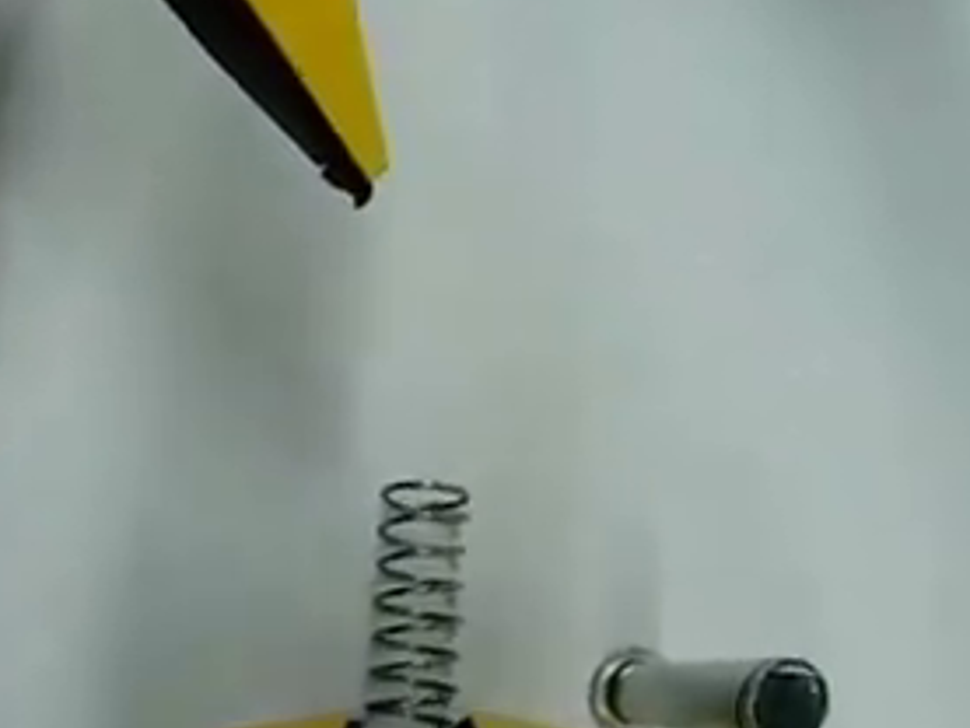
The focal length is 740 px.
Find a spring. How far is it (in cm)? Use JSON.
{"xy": [421, 610], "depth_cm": 12.9}
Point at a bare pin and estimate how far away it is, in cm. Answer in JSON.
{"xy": [702, 705], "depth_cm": 8.3}
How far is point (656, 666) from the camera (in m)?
0.109
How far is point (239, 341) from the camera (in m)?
0.147
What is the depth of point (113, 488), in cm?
13.6
